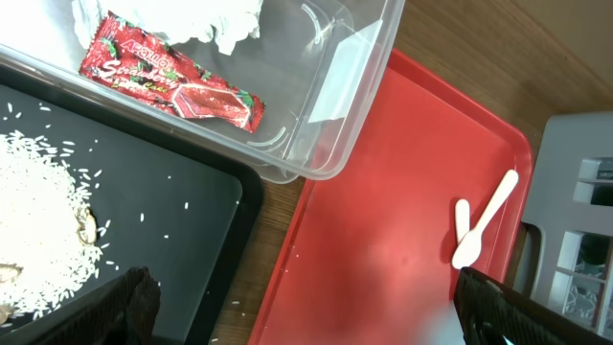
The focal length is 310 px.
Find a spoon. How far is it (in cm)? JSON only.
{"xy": [466, 253], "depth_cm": 36.5}
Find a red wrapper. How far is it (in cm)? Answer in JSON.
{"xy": [130, 62], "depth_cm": 23.4}
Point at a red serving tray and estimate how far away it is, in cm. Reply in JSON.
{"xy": [365, 276], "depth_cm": 32.9}
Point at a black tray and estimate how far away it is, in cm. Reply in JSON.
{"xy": [139, 154], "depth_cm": 24.7}
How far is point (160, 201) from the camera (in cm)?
25.3
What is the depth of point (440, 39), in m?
0.366
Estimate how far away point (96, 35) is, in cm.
22.5
